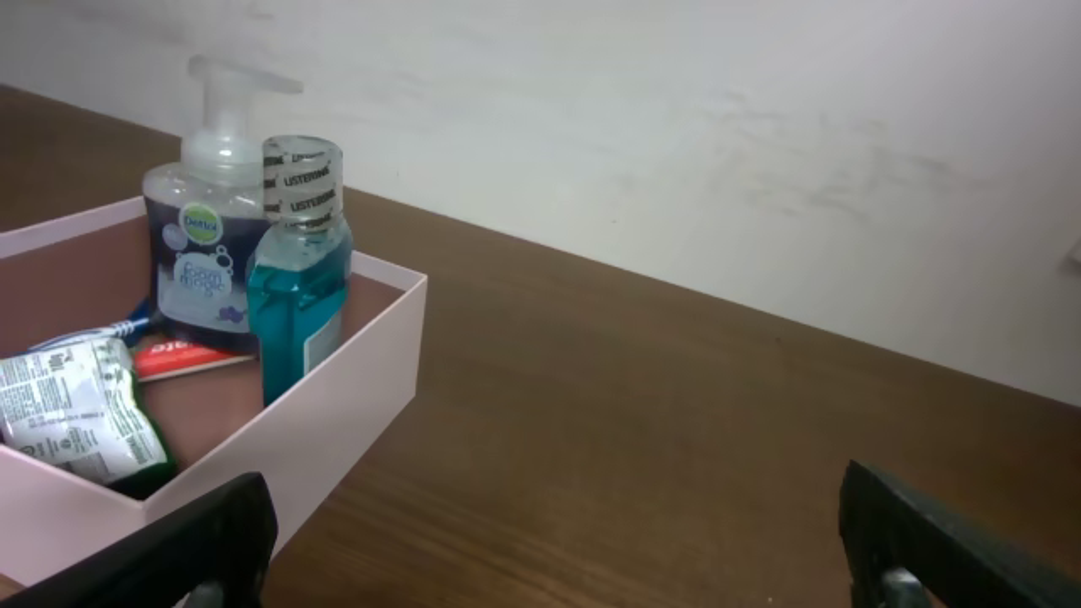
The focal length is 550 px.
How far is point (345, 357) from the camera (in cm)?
25.6
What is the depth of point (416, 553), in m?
0.272
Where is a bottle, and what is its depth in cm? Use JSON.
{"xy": [298, 276], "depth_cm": 23.1}
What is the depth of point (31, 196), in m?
0.505
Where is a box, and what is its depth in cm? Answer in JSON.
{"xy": [73, 259], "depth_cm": 31.1}
